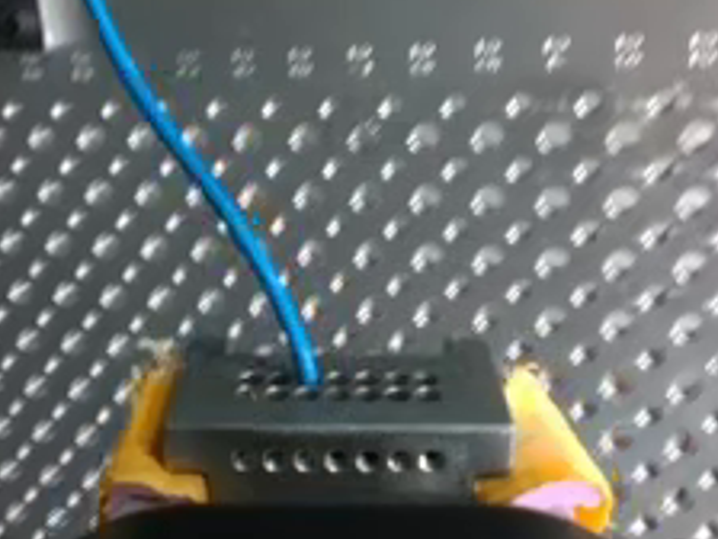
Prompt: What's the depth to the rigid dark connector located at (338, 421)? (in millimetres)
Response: around 117 millimetres

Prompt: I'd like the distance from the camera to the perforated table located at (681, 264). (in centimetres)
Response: around 29.5 centimetres

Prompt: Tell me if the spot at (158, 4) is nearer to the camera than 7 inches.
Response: no

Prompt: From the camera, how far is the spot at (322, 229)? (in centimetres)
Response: around 32.4 centimetres

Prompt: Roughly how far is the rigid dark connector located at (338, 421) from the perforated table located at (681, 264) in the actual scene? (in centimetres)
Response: around 20.5 centimetres

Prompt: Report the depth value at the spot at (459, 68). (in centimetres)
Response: around 29.5 centimetres

